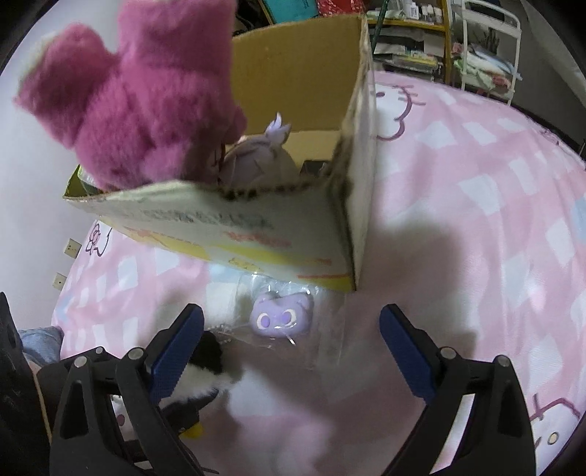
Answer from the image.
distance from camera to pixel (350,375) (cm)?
Roughly 11.1 centimeters

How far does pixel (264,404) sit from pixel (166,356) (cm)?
Roughly 8.2 centimeters

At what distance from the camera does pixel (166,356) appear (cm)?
Roughly 7.0 centimeters

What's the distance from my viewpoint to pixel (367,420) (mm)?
Roughly 95 millimeters

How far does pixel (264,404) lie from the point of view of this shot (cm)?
Roughly 11.7 centimeters

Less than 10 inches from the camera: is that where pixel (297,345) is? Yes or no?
Yes

